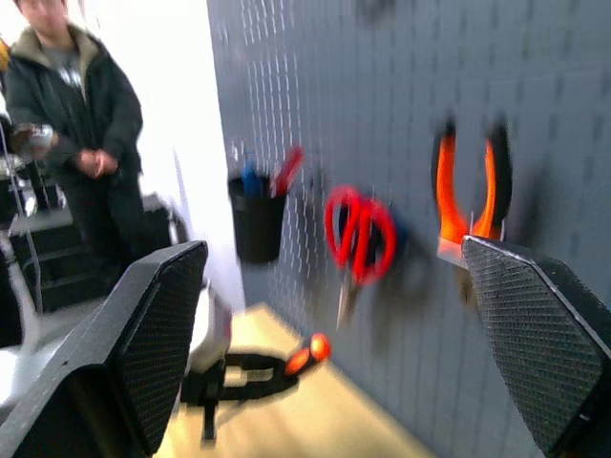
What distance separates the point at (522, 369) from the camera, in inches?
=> Its depth is about 3.1 inches.
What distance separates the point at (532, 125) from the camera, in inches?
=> Its depth is about 9.8 inches.
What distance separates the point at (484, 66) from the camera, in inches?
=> Its depth is about 10.5 inches.
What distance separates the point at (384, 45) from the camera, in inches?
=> Its depth is about 13.4 inches.
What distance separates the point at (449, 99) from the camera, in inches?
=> Its depth is about 11.7 inches.
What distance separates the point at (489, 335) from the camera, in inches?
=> Its depth is about 3.7 inches.
